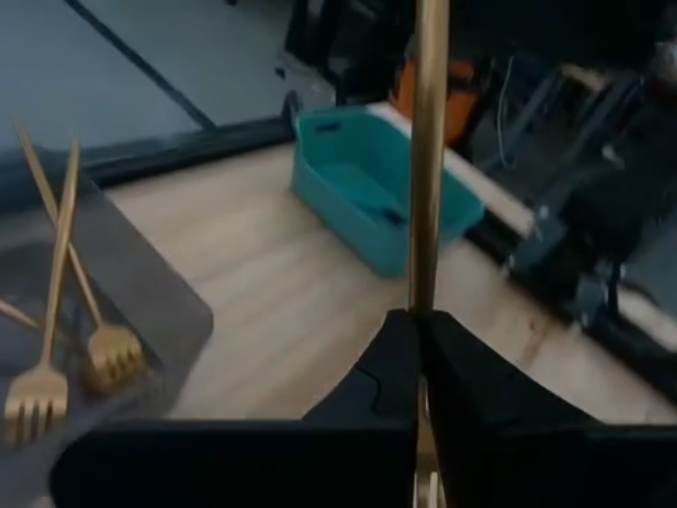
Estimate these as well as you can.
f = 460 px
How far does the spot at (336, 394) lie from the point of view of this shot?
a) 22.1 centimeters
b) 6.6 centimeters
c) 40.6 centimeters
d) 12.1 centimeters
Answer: b)
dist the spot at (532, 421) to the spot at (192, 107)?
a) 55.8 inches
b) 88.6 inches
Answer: b)
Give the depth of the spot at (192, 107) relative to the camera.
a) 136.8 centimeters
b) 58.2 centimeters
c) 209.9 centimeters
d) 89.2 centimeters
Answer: c)
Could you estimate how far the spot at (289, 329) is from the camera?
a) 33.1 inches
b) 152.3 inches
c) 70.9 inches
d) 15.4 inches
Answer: d)
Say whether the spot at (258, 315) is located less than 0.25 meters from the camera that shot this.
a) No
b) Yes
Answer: a)
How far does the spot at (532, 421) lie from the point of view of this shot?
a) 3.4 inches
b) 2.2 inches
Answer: b)
